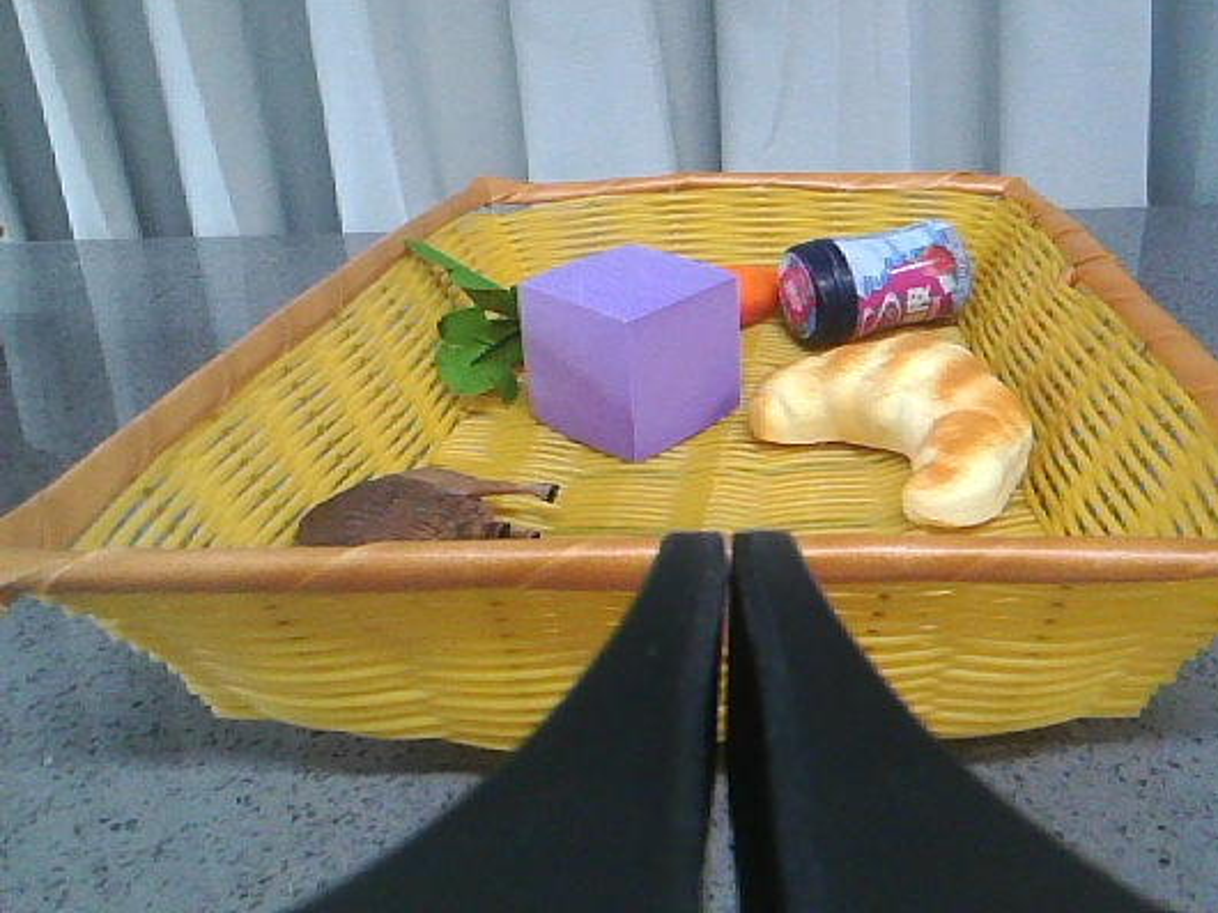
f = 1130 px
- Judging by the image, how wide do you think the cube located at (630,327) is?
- 7.9 centimetres.
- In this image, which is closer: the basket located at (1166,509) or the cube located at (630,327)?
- The basket.
